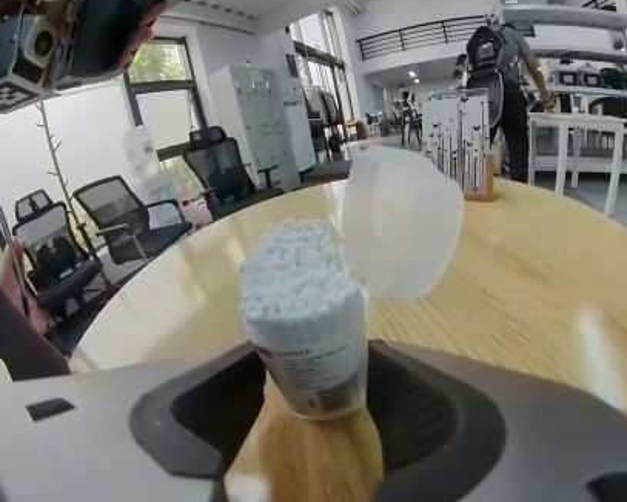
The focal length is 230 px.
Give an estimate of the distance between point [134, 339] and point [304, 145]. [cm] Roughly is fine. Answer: About 383 cm.
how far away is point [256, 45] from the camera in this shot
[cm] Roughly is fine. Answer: About 292 cm.
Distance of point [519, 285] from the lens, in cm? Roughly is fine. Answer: About 14 cm.
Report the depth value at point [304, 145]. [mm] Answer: About 3548 mm.
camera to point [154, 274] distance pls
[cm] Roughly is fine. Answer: About 28 cm.
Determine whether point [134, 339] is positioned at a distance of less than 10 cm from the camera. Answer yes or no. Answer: No.
